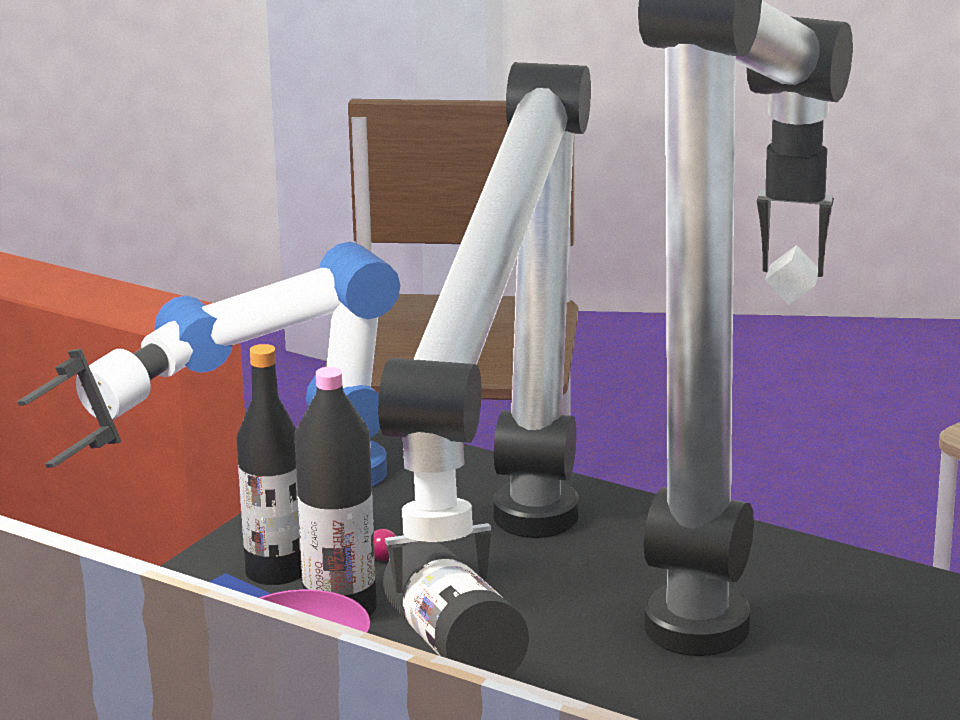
Prompt: Could you estimate how far the cube seen at (x=792, y=275) is from the camera? Reply in plain English.
Response: Looks like 2.78 m.

Prompt: What is the depth value of the bottle seen at (x=335, y=495)? Reply in plain English.
Response: Looks like 2.61 m.

Prompt: what is distance of pixel (x=323, y=538) to the camera
Reply in plain English.
Response: The depth is 2.64 m.

Prompt: How far does pixel (x=516, y=443) lie from the point of view of this shot? Reply in plain English.
Response: The depth is 2.84 m.

Prompt: camera to pixel (x=249, y=31) distance pls
Reply in plain English.
Response: The depth is 5.23 m.

